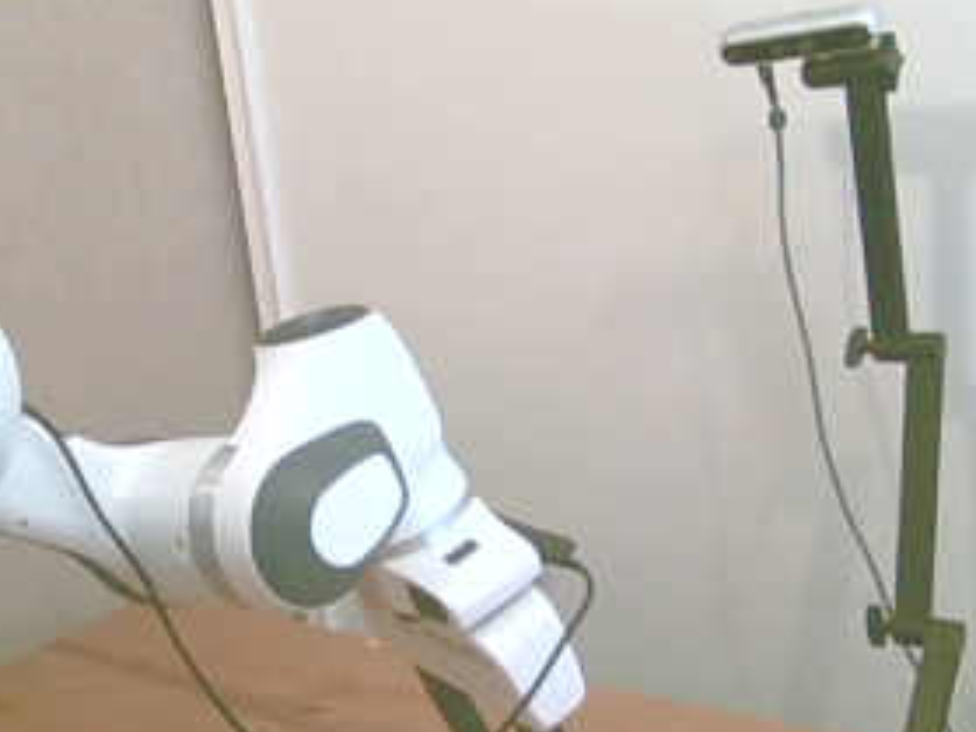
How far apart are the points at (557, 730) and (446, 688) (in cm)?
10.0
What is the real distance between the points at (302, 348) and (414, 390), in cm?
7.1
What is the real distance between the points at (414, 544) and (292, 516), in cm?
11.3
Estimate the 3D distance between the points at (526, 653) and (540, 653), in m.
0.009
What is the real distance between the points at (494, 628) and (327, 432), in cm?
14.6
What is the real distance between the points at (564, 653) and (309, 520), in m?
0.18
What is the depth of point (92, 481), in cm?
75.6
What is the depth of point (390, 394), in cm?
76.3
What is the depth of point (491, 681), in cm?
80.6
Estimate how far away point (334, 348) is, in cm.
74.8
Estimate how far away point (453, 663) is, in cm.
84.5
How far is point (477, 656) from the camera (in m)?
0.81
